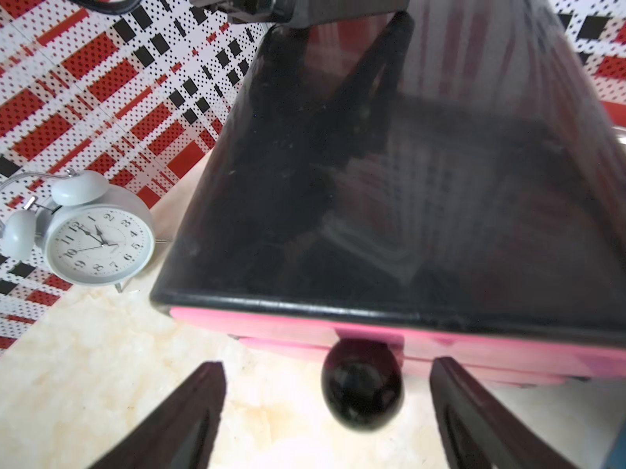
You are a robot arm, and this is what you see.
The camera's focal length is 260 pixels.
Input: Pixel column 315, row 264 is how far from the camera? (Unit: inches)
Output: 3.7
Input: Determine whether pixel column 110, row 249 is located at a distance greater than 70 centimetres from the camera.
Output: No.
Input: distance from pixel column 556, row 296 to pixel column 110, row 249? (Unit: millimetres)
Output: 418
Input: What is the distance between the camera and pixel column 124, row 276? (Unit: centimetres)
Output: 35.5
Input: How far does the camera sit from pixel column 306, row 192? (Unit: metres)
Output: 0.108
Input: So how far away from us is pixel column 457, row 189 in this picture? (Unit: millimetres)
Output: 88
